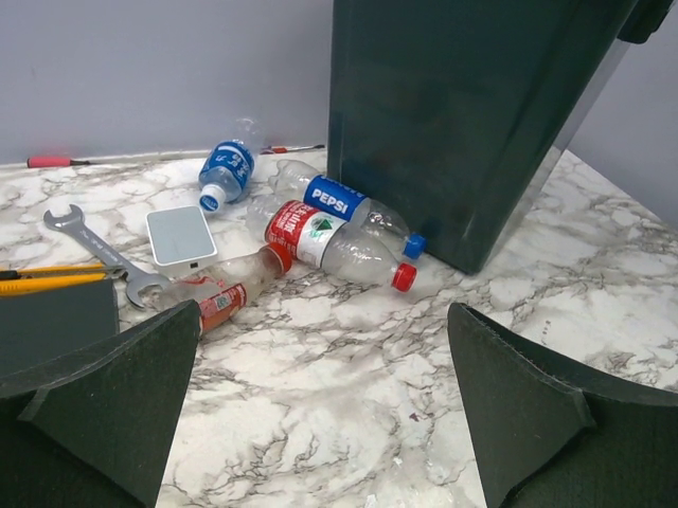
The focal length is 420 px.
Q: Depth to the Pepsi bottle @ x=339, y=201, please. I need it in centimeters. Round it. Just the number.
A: 54
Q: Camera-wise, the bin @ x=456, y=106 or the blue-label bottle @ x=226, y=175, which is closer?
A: bin
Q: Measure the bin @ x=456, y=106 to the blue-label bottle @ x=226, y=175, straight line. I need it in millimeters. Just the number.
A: 306
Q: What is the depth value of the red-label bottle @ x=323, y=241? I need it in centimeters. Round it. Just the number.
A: 49
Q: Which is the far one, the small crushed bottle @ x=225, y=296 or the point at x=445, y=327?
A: point at x=445, y=327
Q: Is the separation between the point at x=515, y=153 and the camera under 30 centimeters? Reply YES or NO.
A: NO
